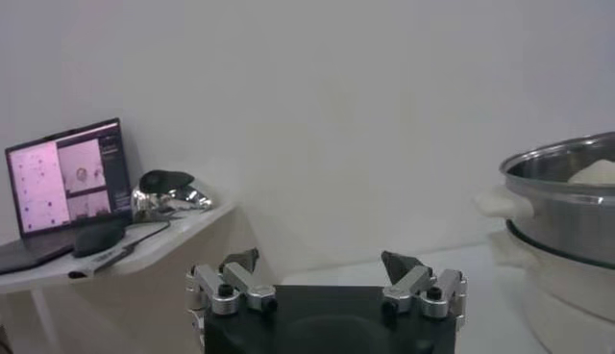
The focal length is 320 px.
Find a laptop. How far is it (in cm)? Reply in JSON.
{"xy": [67, 167], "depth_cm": 77.8}
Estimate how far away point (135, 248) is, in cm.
48.4
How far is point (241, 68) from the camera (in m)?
0.710
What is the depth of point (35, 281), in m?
0.457
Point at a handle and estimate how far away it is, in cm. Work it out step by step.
Location: (498, 203)
Opposite edges: (475, 202), (530, 202)
Size in the image = 530 - 475 = 55 px
True size ~ 5.5 cm
Distance from the camera = focal length * true size / size in the image = 320 * 5.5 / 55 = 32.0 cm
